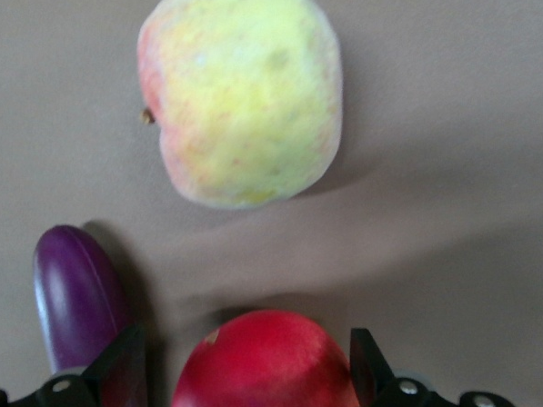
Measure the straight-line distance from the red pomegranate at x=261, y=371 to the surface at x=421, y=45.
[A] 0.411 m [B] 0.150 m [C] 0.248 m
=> [B]
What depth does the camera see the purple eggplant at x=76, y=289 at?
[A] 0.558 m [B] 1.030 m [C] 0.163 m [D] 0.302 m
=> [C]
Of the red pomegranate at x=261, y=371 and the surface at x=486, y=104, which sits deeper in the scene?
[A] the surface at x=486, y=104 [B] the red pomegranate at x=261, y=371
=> [A]
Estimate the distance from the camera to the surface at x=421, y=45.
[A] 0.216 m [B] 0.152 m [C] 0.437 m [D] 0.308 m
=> [B]
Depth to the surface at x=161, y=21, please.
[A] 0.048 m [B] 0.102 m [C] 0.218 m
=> [B]
